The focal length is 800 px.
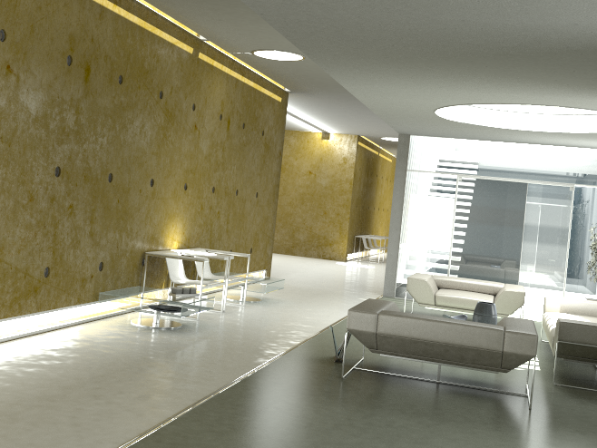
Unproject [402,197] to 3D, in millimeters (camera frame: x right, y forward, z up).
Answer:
(1711, 13352, 446)

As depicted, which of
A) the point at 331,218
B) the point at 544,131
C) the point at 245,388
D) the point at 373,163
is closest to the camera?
the point at 245,388

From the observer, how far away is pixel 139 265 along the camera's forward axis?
352 inches

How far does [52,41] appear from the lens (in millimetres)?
6757

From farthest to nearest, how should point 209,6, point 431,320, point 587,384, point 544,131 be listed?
point 544,131
point 209,6
point 587,384
point 431,320

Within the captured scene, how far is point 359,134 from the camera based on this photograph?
2069 centimetres

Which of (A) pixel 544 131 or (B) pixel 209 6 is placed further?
(A) pixel 544 131

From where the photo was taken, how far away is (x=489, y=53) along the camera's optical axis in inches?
247

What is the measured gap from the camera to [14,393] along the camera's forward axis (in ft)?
16.8

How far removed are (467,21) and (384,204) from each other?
21.2 meters

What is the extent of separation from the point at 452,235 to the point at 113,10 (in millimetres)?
7229

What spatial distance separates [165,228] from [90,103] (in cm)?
238

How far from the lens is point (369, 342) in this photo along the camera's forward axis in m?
6.65

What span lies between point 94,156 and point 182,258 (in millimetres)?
1805

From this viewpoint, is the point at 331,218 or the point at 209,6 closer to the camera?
the point at 209,6

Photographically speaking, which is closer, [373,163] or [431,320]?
[431,320]

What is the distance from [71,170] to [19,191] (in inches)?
31.9

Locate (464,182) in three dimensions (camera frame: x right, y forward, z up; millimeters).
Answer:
(2665, 13066, 670)

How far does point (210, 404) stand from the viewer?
5397 mm

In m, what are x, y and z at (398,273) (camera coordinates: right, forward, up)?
(1.64, 13.37, -0.81)

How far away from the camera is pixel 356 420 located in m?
5.40

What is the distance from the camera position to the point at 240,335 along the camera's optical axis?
8192 mm

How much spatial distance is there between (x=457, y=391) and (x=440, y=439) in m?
1.53
